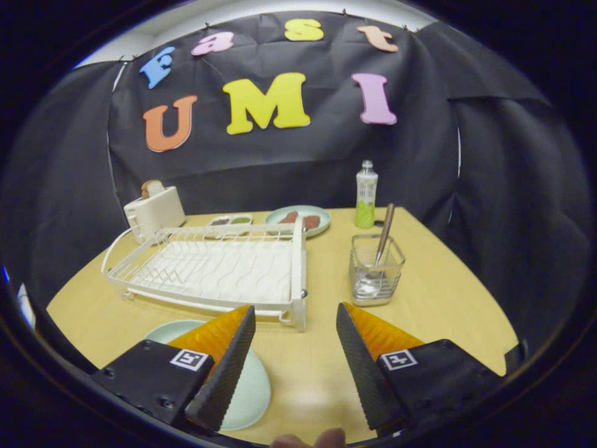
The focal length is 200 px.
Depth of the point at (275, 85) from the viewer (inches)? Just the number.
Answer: 25.0
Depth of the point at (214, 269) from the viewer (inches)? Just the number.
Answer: 15.8
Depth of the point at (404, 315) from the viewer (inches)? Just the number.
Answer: 9.9
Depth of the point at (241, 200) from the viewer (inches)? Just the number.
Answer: 33.3
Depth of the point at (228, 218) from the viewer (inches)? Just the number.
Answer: 27.8
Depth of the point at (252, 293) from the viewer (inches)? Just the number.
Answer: 13.0
